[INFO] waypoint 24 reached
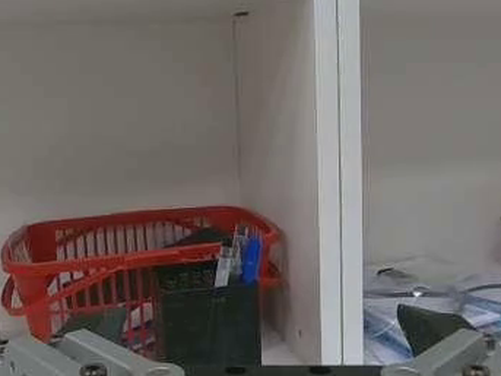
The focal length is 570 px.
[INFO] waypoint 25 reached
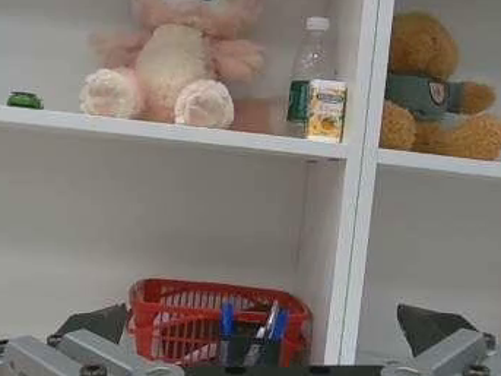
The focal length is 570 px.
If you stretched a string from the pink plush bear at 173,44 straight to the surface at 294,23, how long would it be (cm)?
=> 23.7
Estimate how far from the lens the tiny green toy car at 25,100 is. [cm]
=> 70.2
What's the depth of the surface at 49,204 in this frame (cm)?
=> 90.1
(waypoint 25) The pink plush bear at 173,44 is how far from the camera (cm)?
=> 78.8
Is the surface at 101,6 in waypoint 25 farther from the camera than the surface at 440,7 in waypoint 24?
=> Yes.
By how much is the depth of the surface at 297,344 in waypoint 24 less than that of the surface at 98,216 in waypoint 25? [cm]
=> 37.8
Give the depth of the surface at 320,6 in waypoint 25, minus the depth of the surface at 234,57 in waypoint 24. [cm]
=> 26.9
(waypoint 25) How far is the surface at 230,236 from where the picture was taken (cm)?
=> 93.3
